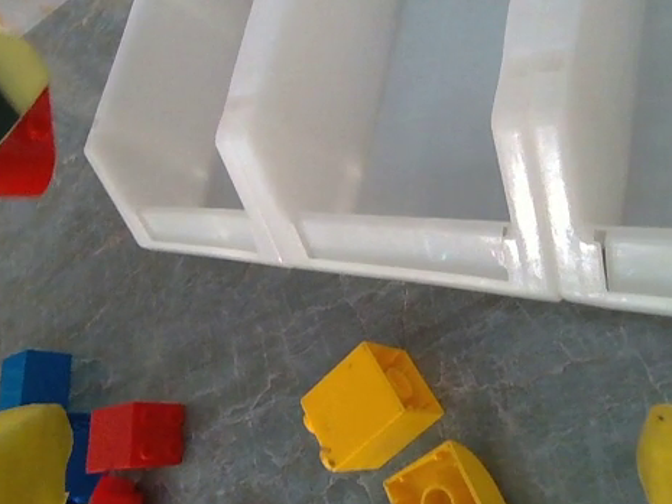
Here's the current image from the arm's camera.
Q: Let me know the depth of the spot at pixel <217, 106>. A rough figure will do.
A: Estimated at 14 inches.
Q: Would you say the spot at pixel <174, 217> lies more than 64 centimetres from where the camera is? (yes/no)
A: no
